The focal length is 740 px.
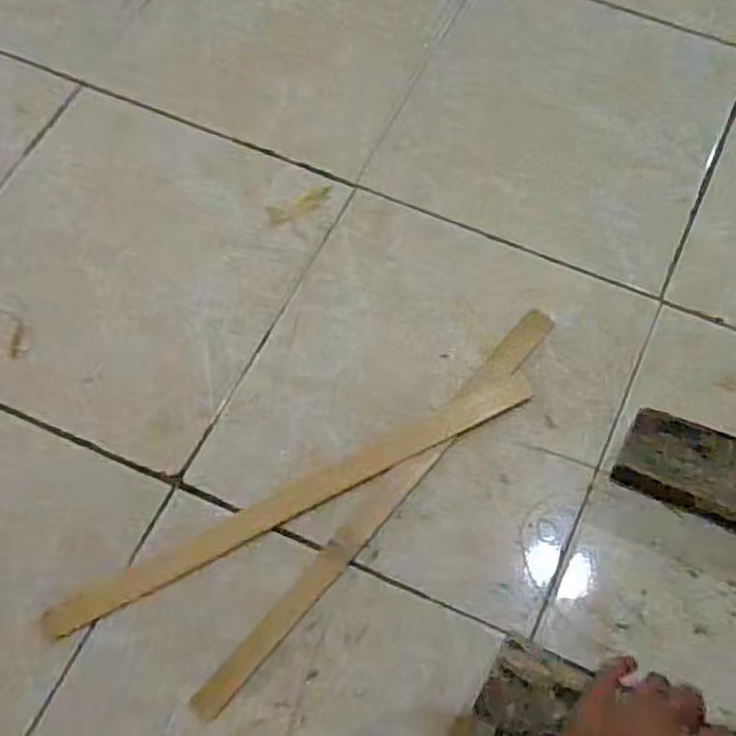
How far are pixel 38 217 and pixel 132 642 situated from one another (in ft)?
1.21

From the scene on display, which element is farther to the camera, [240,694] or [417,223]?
[417,223]

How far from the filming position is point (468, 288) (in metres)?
0.62

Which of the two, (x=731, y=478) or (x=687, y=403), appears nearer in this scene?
(x=731, y=478)

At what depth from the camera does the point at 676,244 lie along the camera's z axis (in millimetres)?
606

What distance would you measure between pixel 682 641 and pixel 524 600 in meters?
0.12

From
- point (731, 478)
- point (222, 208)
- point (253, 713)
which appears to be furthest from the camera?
point (222, 208)

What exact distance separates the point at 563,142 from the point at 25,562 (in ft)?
1.83

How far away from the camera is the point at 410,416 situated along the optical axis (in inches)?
23.32

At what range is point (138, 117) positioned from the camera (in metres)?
0.71

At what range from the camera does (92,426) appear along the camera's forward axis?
652 mm

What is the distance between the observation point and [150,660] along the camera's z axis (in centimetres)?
57.6

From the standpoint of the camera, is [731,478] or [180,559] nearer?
[731,478]

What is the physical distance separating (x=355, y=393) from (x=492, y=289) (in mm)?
141

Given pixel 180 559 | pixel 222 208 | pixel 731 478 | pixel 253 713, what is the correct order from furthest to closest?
pixel 222 208 → pixel 180 559 → pixel 253 713 → pixel 731 478

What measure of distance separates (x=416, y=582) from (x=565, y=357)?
0.687ft

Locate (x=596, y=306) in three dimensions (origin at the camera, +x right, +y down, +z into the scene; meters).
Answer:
(0.193, -0.051, 0.593)

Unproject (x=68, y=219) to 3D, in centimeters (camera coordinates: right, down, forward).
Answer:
(-24.9, -13.0, 70.7)

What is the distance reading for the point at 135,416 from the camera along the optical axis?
647mm

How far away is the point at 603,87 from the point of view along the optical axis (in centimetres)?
67.9

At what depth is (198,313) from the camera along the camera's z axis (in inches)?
25.92

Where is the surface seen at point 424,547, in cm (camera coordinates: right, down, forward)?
(4.6, 13.4, 56.1)

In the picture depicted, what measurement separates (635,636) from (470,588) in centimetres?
12.4
